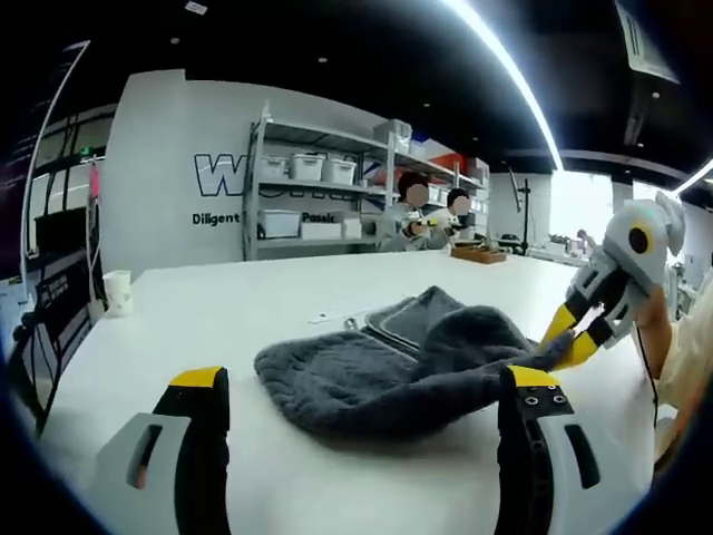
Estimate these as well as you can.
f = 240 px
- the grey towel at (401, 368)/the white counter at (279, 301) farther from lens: The white counter.
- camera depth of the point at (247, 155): 2.18 m.
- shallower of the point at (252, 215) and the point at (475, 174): The point at (252, 215).
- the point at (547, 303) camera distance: 0.52 m.
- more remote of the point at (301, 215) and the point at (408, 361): The point at (301, 215).
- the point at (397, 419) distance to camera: 0.16 m.
